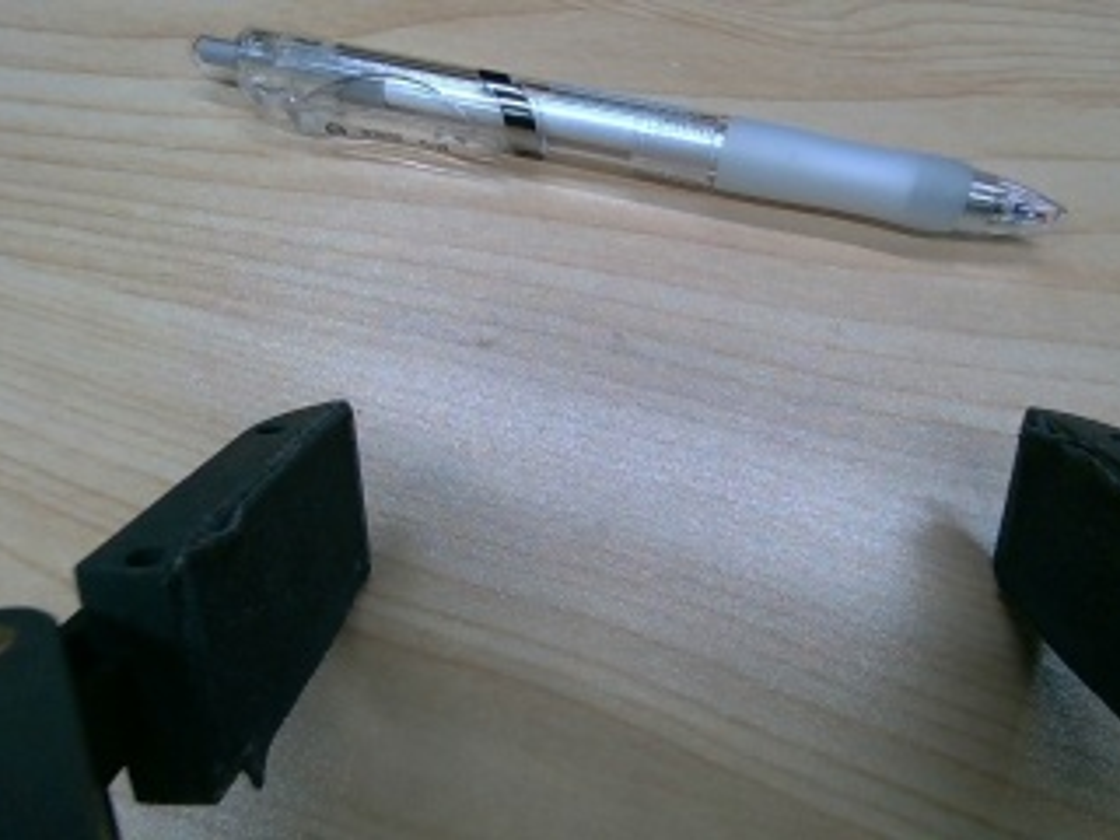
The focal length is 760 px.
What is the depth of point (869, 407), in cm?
11.1
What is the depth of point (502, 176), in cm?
13.0
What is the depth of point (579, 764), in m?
0.089
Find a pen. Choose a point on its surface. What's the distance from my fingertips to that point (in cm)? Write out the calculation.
Where the fingertips would meet: pixel (678, 463), depth ≈ 11.2 cm
Pen: pixel (344, 92), depth ≈ 12.8 cm
Forward = object depth − fingertip depth = 12.8 − 11.2 = 1.6 cm
Right of the fingertips ≈ -5.5 cm
Down from the fingertips ≈ -6.2 cm
Distance = √(forward² + right² + down²) = √(1.6² + (-5.5)² + (-6.2)²) = 8.4 cm
